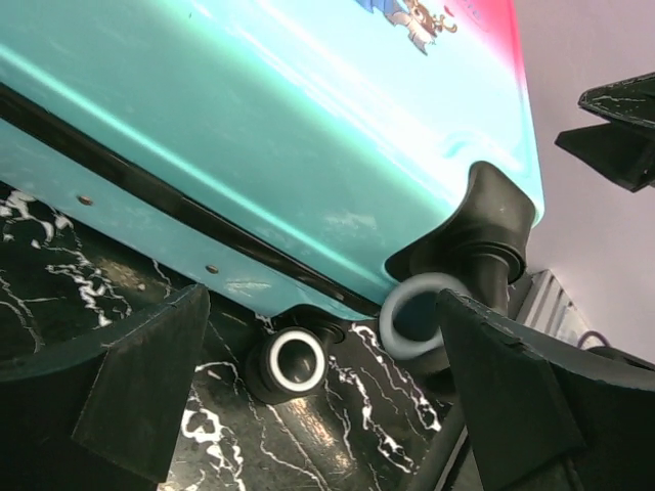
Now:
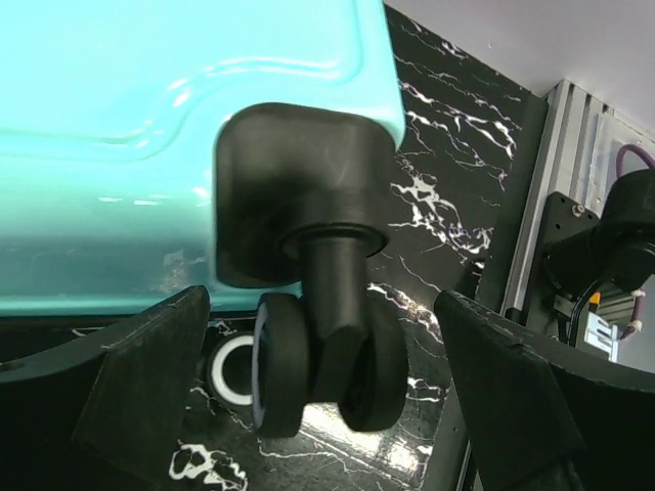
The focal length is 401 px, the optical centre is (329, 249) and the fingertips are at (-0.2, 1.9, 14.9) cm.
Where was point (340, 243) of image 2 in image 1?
[500, 263]
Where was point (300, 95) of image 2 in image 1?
[507, 171]
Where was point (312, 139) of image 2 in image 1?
[507, 197]
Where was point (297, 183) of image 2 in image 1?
[492, 217]
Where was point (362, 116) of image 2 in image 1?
[529, 199]
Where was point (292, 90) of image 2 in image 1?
[503, 166]
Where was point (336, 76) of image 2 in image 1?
[520, 171]
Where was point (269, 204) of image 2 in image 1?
[470, 221]
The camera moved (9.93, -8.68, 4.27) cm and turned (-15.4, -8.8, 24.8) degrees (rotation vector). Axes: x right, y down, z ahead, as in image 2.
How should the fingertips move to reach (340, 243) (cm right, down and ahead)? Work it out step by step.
Same point in image 1: (500, 263)
Lens distortion: small
Without the rotation = (500, 263) rotated by (15.4, 8.8, -24.8) degrees = (552, 54)
Shift in x = 552 - 340 = 212 px
Pixels from centre = 552 - 329 = 223 px
Depth = (focal length * move right - pixels from centre * move ahead) / shift = (401 * 9.93 - 223 * 4.27) / 212 = (3981.93 - 952.21) / 212 = 3029.72 / 212 = 14.3 cm
Right of the camera = (x - centre x) * depth / focal length = (340 - 329) * 14.3 / 401 = 0.4 cm
Down from the camera = (y - centre y) * depth / focal length = (243 - 249) * 14.3 / 401 = -0.2 cm
From the fingertips = (right, down, depth) - fingertips = (0.4, -0.2, 14.3) - (-0.2, 1.9, 14.9) = (0.6, -2.1, -0.6) cm
Between the fingers? no
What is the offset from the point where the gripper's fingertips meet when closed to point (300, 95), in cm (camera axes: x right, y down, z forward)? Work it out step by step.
Same point in image 1: (507, 171)
Lens distortion: small
Without the rotation = (507, 171) rotated by (15.4, 8.8, -24.8) degrees = (527, -61)
Shift in x = 527 - 300 = 227 px
Pixels from centre = 527 - 329 = 198 px
Depth = (focal length * move right - pixels from centre * move ahead) / shift = (401 * 9.93 - 198 * 4.27) / 227 = (3981.93 - 845.46) / 227 = 3136.47 / 227 = 13.8 cm
Right of the camera = (x - centre x) * depth / focal length = (300 - 329) * 13.8 / 401 = -1.0 cm
Down from the camera = (y - centre y) * depth / focal length = (95 - 249) * 13.8 / 401 = -5.3 cm
From the fingertips = (right, down, depth) - fingertips = (-1.0, -5.3, 13.8) - (-0.2, 1.9, 14.9) = (-0.8, -7.2, -1.1) cm
Between the fingers? no
